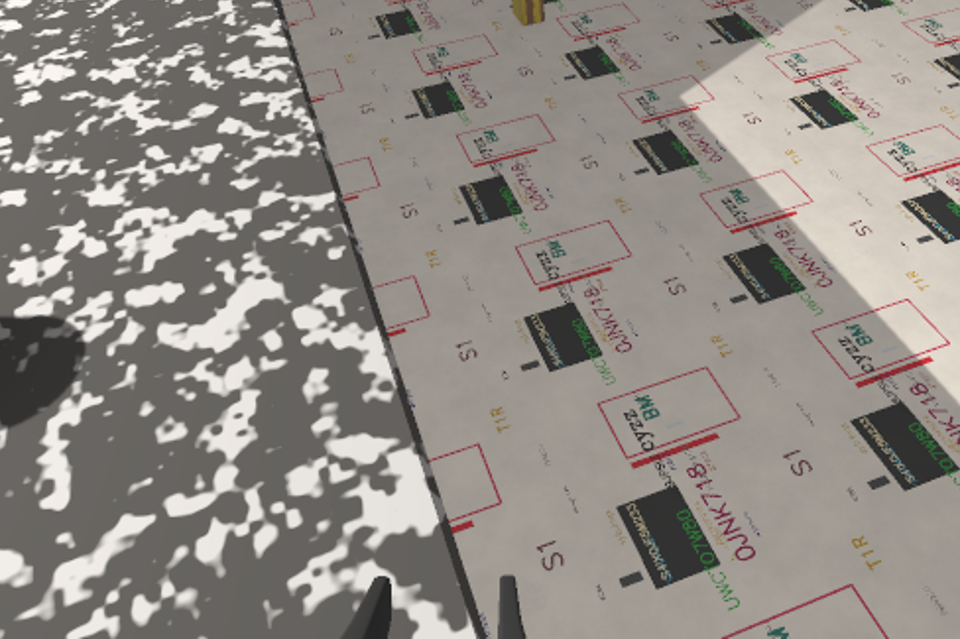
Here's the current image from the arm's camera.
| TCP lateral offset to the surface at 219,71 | 9.8 centimetres to the left |
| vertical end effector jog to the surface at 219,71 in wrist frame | 9.8 centimetres up |
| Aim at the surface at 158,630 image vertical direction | Down |
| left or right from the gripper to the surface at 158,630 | Left |
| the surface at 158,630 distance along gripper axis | 3.9 centimetres |
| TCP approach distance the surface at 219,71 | 20.0 centimetres |
